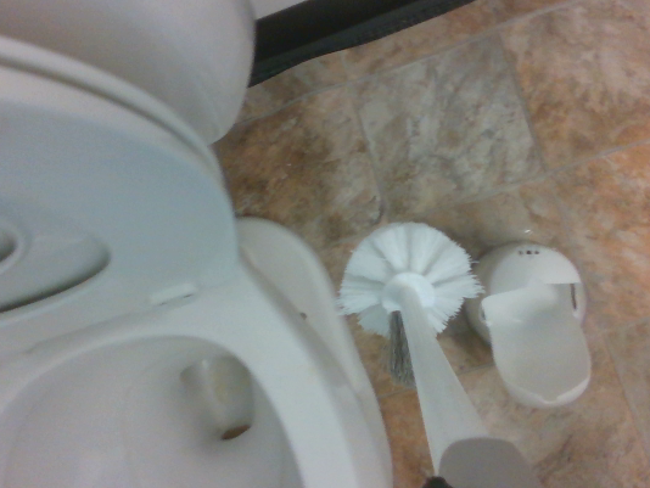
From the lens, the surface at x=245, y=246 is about ninety-five centimetres away.
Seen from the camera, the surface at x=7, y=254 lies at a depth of forty-four centimetres.
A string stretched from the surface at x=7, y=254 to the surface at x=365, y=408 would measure fifty-four centimetres.
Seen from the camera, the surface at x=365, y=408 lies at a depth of eighty-nine centimetres.
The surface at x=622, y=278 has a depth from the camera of eighty-seven centimetres.
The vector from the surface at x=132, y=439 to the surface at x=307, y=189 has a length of thirty-nine centimetres.
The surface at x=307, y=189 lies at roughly ninety-seven centimetres from the camera.
